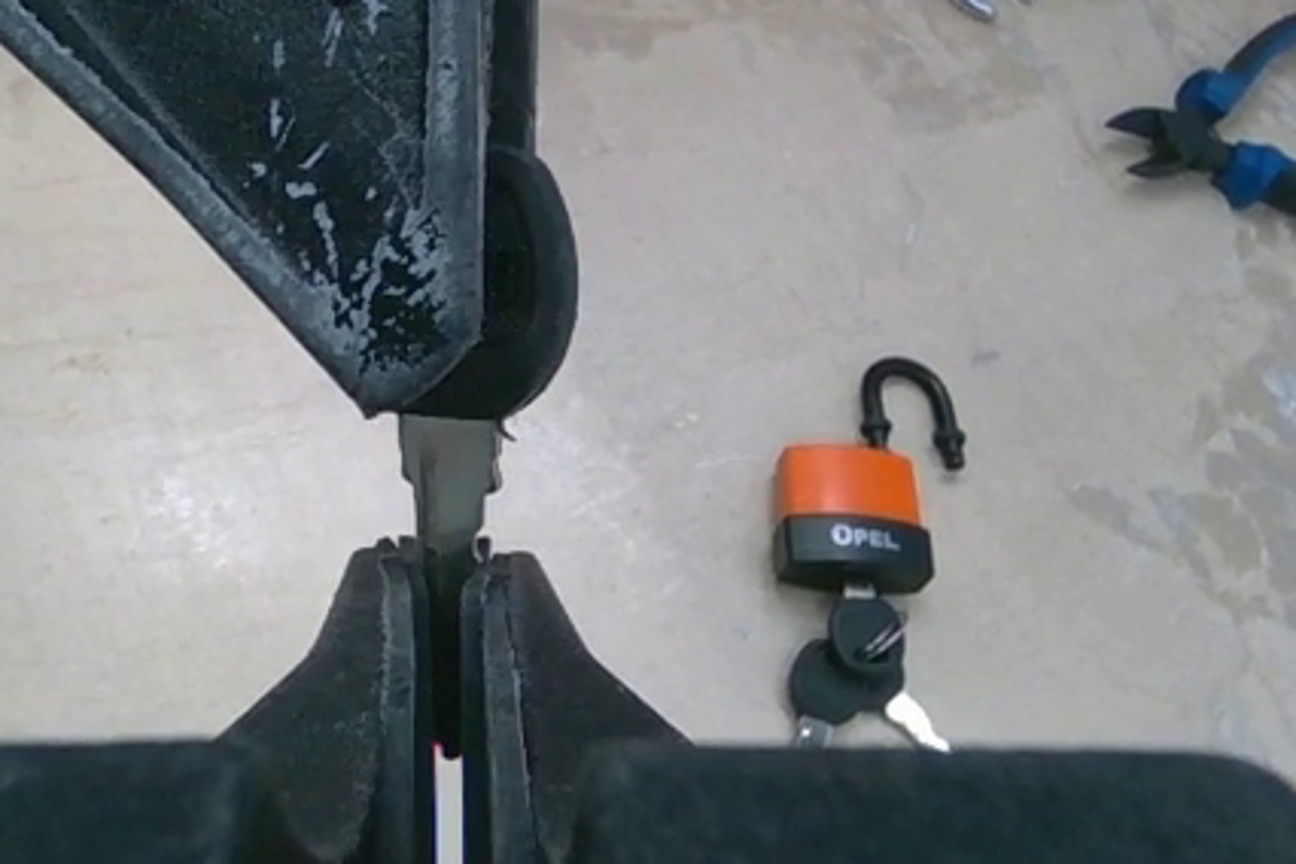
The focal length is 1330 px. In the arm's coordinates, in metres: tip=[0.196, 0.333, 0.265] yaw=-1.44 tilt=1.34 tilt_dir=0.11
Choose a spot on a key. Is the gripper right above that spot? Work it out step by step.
Key: at (454, 463)
Going straight down, the gripper lands at: (457, 531)
Offset right in the picture ≈ -0.002 m
Offset up in the picture ≈ 0.000 m
Picture right, in the arm's axes = (cos(yaw), sin(yaw)) = (cos(-1.44), sin(-1.44)) = (0.130, -0.991)
Picture up, in the arm's axes = (-sin(yaw), cos(yaw)) = (0.991, 0.130)
Move = offset right * picture right + offset up * picture up = -0.002 * (0.130, -0.991) + 0.000 * (0.991, 0.130) = (0.000, 0.002) m
Goal = tip + move = (0.196, 0.333) + (0.000, 0.002) = (0.196, 0.335) m
Length of the move = sqrt(0.000^2 + 0.002^2) = 0.002 m
Lined up (within 0.02 m)? 0.002 < 0.02, so yes
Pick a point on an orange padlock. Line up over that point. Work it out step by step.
Orange padlock: at (850, 509)
Going straight down, the gripper lands at: (457, 531)
Offset right in the picture ≈ 0.135 m
Offset up in the picture ≈ 0.094 m
Picture right, in the arm's axes = (cos(yaw), sin(yaw)) = (cos(-1.44), sin(-1.44)) = (0.130, -0.991)
Picture up, in the arm's axes = (-sin(yaw), cos(yaw)) = (0.991, 0.130)
Move = offset right * picture right + offset up * picture up = 0.135 * (0.130, -0.991) + 0.094 * (0.991, 0.130) = (0.111, -0.122) m
Goal = tip + move = (0.196, 0.333) + (0.111, -0.122) = (0.307, 0.211) m
Length of the move = sqrt(0.111^2 + (-0.122)^2) = 0.165 m
Lined up to begin with (within 0.02 m)? 0.165 >= 0.02, so no
